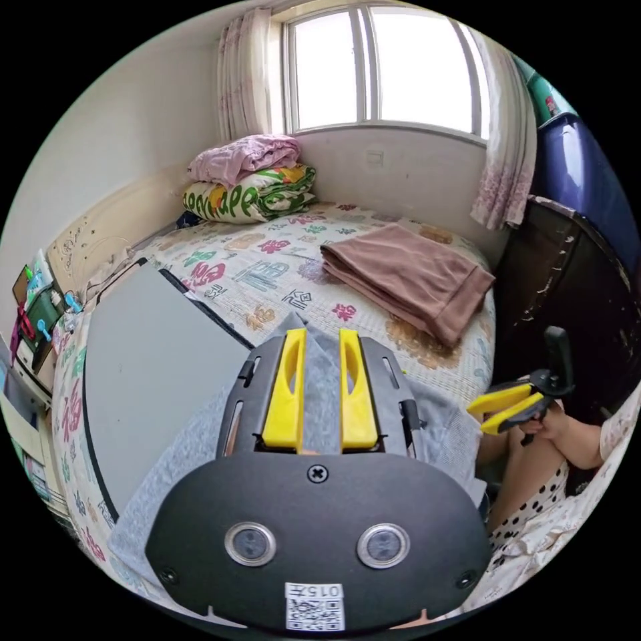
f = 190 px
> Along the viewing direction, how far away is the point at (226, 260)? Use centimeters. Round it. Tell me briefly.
The camera sees the point at (226, 260) at a depth of 71 cm.
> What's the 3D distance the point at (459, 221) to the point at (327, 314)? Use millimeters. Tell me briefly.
The point at (327, 314) lies at a distance from the point at (459, 221) of about 1076 mm.
